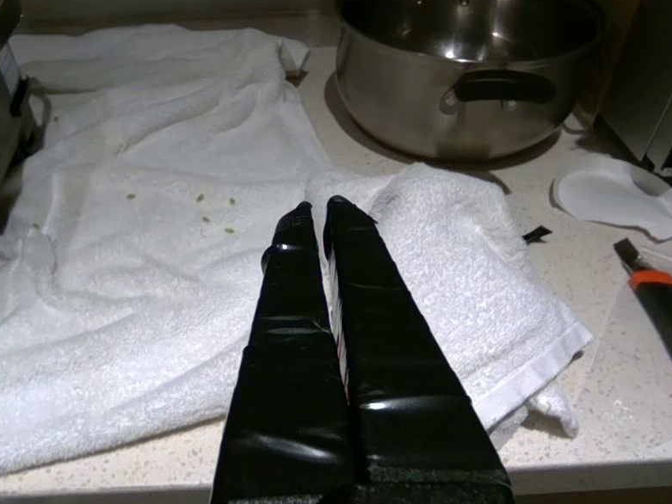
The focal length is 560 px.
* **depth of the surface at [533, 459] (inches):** 13.3
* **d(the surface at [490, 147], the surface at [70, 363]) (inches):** 15.7
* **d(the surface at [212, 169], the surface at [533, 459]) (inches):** 14.0
